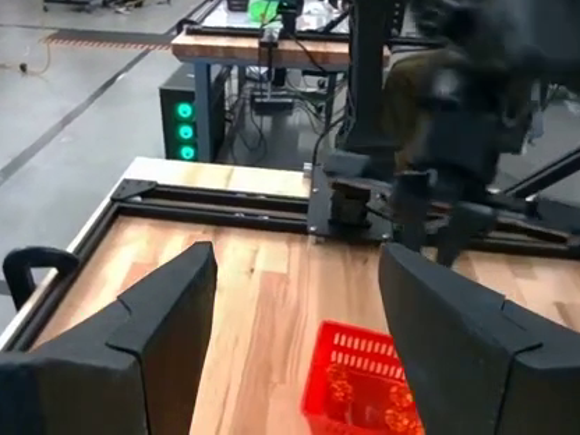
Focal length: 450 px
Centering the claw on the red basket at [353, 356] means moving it nine centimetres right and twenty-eight centimetres down.
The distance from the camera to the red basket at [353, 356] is forty-nine centimetres.
